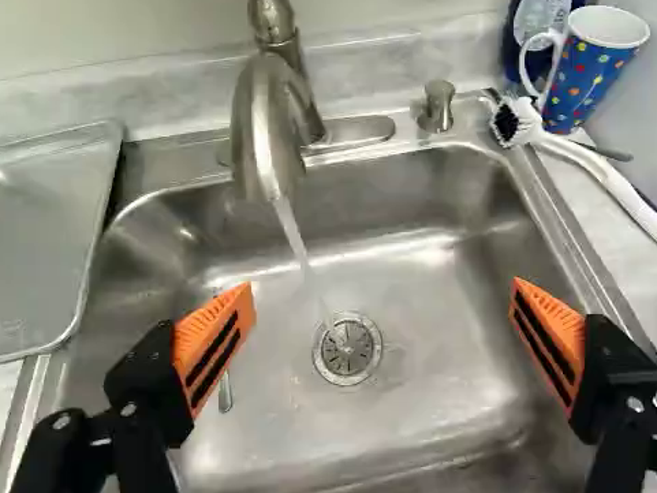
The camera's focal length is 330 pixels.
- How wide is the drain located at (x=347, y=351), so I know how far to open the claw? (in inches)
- The drain located at (x=347, y=351): about 4.2 inches.
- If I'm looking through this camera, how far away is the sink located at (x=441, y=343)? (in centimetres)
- The sink located at (x=441, y=343) sits about 52.2 centimetres away.
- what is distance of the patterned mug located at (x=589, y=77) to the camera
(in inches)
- The patterned mug located at (x=589, y=77) sits about 15.1 inches away.
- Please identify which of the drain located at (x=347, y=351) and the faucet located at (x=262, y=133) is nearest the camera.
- The faucet is in front.
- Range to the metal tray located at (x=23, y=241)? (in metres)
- About 0.390 metres.
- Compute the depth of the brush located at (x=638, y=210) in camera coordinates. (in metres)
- It's 0.381 metres away.
